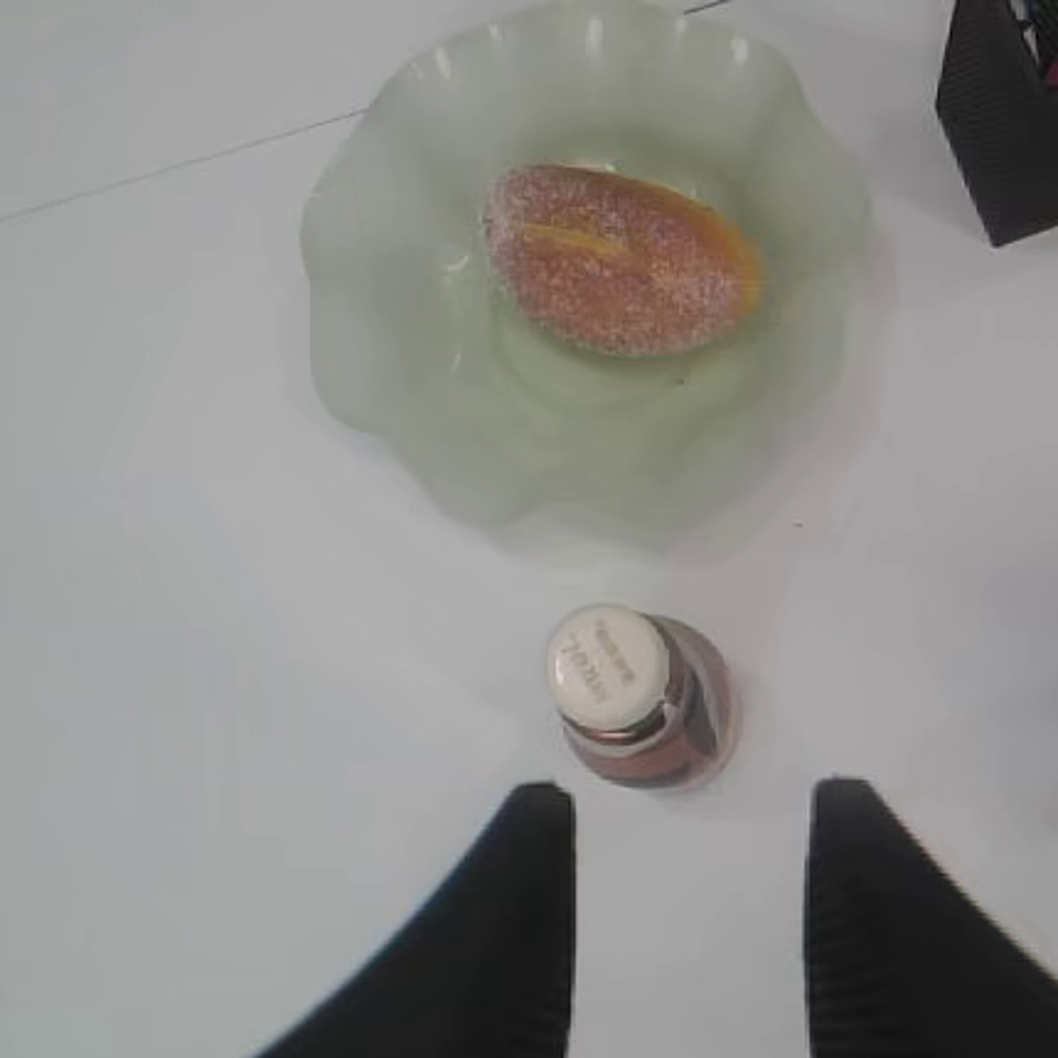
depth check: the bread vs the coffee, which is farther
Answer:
the bread
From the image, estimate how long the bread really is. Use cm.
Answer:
10.7 cm
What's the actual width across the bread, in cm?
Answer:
6.6 cm
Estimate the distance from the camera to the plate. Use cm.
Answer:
47.9 cm
